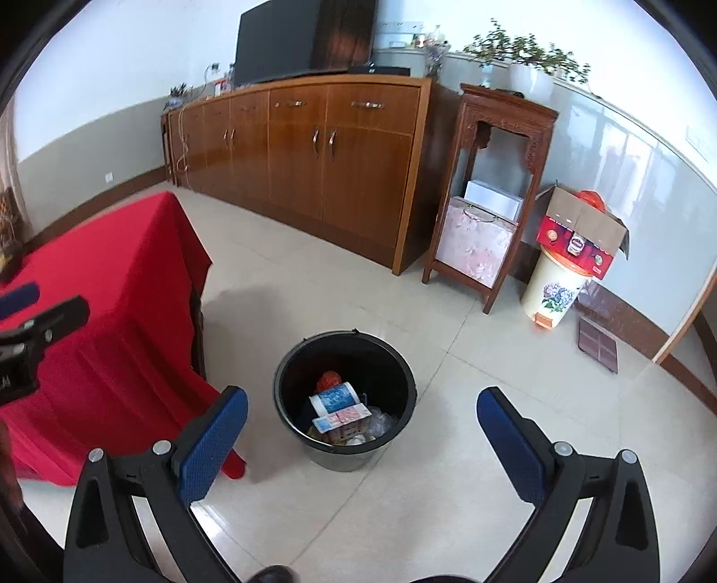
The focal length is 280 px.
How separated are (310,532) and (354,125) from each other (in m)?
1.214

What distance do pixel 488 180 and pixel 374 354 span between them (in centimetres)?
98.9

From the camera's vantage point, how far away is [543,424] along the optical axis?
642mm

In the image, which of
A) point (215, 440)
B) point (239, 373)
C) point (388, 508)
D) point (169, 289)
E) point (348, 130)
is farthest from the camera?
point (348, 130)

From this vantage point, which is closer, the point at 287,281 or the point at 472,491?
the point at 472,491

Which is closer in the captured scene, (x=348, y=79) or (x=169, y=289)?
(x=169, y=289)

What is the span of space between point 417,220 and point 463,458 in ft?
2.754

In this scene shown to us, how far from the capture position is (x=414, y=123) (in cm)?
72.8

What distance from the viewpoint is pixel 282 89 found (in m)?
0.888

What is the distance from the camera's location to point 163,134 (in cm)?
179.6

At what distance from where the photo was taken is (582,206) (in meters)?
0.641

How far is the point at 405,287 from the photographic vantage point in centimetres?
105.5

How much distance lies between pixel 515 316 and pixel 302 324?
823mm

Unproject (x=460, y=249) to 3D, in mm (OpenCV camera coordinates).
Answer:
(362, -221, 944)

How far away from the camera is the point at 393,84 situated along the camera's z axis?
0.677 m

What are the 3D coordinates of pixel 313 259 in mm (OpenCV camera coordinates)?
(-204, -212, 1149)

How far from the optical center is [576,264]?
2.480 feet

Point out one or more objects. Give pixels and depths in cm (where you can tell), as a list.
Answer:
- black bucket (345, 398): 51.3 cm
- red-clothed table (103, 287)
